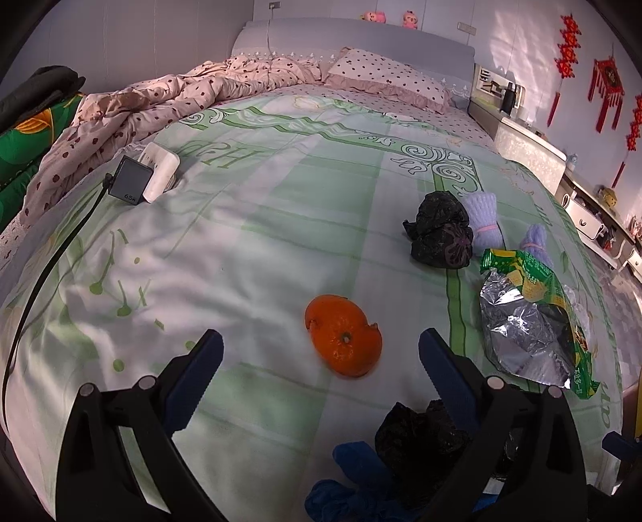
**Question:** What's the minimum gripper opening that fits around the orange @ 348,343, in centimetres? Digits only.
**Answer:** 3.8

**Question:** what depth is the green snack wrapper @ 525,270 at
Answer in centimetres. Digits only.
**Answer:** 15.7

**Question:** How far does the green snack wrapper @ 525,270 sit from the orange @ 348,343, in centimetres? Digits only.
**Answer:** 16.2

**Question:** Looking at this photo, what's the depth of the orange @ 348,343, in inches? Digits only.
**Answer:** 5.5

